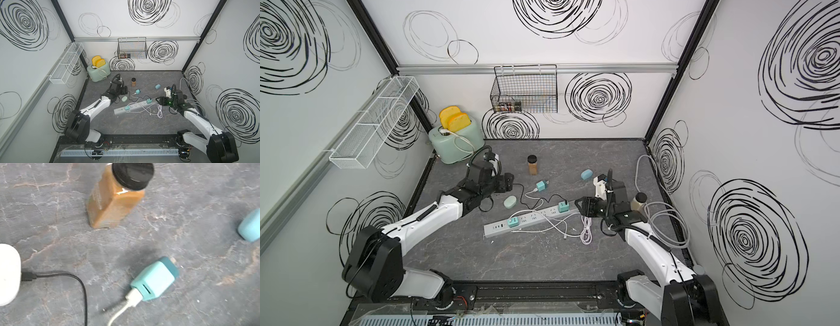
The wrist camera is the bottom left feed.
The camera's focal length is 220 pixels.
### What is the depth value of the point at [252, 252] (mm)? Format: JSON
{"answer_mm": 418}

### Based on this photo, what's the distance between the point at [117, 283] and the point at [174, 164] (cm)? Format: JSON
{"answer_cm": 24.5}

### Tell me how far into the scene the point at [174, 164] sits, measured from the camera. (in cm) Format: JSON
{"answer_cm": 42.0}

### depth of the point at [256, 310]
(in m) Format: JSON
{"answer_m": 0.374}

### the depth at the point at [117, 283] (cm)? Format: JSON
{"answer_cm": 28.8}

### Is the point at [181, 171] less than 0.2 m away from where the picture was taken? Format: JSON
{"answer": false}

